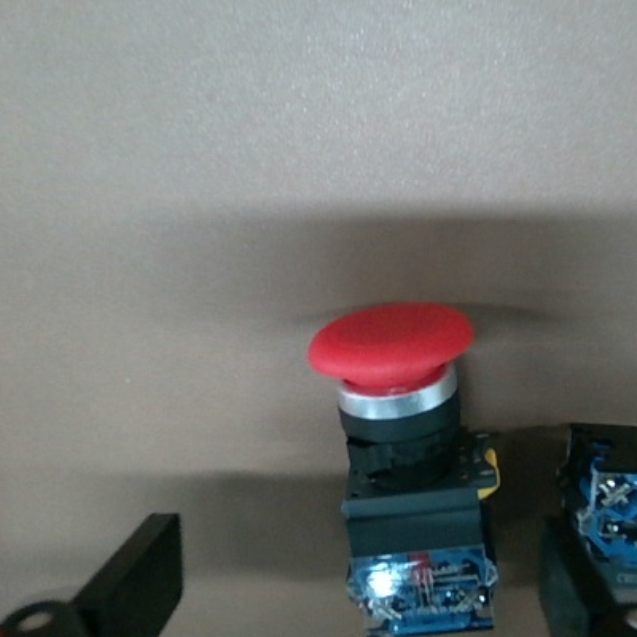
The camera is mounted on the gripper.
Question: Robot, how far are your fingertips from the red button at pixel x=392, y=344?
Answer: About 59 mm.

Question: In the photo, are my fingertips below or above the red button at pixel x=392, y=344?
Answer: Below.

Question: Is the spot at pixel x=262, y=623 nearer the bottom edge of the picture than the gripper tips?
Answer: Yes.

